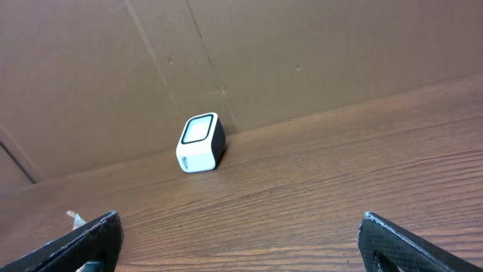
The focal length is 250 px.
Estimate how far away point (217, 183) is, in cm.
47.7
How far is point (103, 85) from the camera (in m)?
0.683
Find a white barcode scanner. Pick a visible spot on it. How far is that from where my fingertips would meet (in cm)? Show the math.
Where the fingertips would meet: pixel (238, 225), depth ~ 9.5 cm
White barcode scanner: pixel (200, 148), depth ~ 51.5 cm
Ahead = object depth - fingertip depth = 51.5 - 9.5 = 42.0 cm
Right of the fingertips ~ -8.1 cm
Down from the fingertips ~ -0.7 cm
Straight-line distance = sqrt(ahead**2 + right**2 + down**2) = sqrt(42.0**2 + (-8.1)**2 + (-0.7)**2) = 42.8 cm
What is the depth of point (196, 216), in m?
0.409
